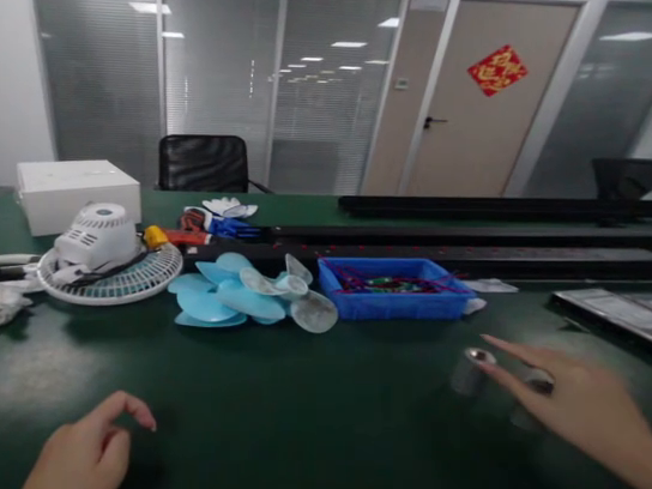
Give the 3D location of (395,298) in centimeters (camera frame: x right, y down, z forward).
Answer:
(8.9, 9.6, 57.9)

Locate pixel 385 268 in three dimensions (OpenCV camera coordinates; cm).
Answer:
(9.3, 5.1, 68.7)

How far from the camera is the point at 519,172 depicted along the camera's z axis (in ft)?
13.129

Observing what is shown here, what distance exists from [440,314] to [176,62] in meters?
3.215

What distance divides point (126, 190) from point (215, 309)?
477 mm

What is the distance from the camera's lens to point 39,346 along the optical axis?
1.367ft

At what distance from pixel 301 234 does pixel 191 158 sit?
118.3 centimetres

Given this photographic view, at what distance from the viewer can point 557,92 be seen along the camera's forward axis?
11.538 feet

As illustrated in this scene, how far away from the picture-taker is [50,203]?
2.141ft

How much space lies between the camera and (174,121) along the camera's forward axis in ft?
10.598

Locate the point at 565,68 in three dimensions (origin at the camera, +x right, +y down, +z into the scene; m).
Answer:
(1.870, -1.893, 3.280)

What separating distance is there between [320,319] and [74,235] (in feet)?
1.221

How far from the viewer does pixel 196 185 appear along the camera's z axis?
1.683m

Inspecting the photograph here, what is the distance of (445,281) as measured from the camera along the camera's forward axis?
652mm

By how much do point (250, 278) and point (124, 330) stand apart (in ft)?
0.621

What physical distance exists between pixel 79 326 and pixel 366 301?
0.392 m

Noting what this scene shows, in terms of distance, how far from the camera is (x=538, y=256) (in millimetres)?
836

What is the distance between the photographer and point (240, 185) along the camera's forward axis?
1.858 m
